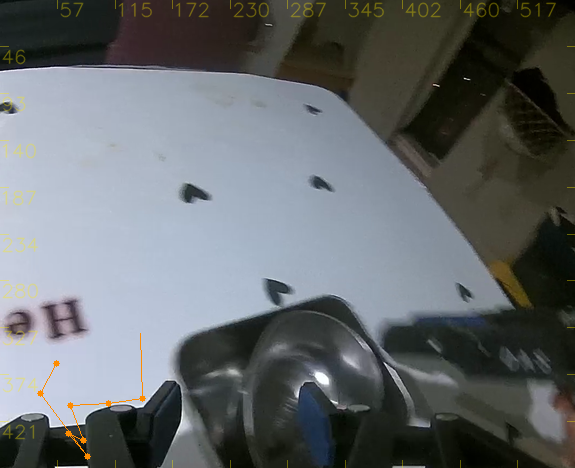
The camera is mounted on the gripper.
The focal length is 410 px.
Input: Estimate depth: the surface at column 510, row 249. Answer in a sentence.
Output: The range from the camera to the surface at column 510, row 249 is 1.967 m.
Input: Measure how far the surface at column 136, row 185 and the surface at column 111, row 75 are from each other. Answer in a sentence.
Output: The vector from the surface at column 136, row 185 to the surface at column 111, row 75 has a length of 0.205 m.
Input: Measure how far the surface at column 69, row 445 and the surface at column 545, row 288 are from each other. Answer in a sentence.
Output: The distance of the surface at column 69, row 445 from the surface at column 545, row 288 is about 1.845 m.
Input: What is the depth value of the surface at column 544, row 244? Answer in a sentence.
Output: Measured from the camera, the surface at column 544, row 244 is 1.483 m away.
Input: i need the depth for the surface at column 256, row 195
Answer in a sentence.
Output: The distance from the camera to the surface at column 256, row 195 is 0.375 m.
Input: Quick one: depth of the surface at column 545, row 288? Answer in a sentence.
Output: The distance between the lens and the surface at column 545, row 288 is 1.491 m.
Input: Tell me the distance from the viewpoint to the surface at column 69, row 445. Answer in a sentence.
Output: The depth at the surface at column 69, row 445 is 0.070 m.
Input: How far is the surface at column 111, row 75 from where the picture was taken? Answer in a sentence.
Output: From the viewpoint of this photo, the surface at column 111, row 75 is 0.427 m away.
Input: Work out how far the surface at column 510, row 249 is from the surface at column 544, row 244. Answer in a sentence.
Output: The distance separating the surface at column 510, row 249 and the surface at column 544, row 244 is roughly 0.498 m.
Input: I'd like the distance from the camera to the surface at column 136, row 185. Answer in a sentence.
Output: In camera coordinates, the surface at column 136, row 185 has a depth of 0.317 m.
